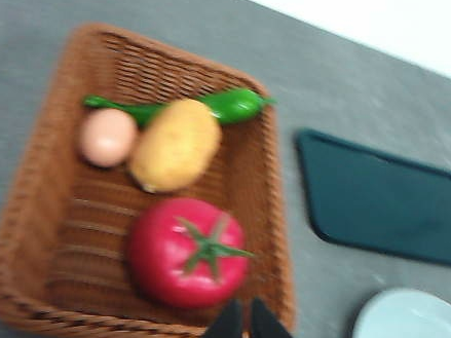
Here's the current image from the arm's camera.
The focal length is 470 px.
Were the pale pinkish fruit at pixel 108,135 dragged directly away from the gripper, would it drift right or left in this view? Left
Viewing this image upside down (turned, not mirrored), which side of the pale pinkish fruit at pixel 108,135 is the green pepper at pixel 219,105 on, right or left? Left
